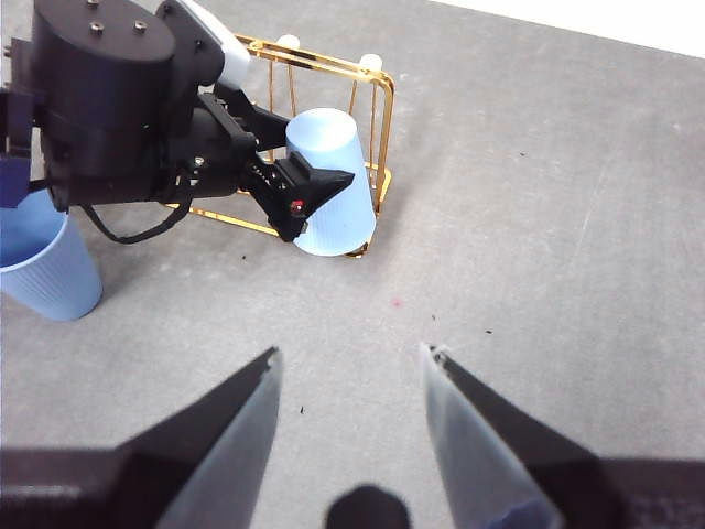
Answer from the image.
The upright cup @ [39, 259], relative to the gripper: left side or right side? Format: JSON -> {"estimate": "left"}
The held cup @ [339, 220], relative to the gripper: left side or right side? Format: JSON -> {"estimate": "left"}
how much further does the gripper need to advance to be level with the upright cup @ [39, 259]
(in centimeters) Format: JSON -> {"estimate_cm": 21.8}
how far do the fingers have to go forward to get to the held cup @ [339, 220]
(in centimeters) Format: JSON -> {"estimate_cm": 28.8}
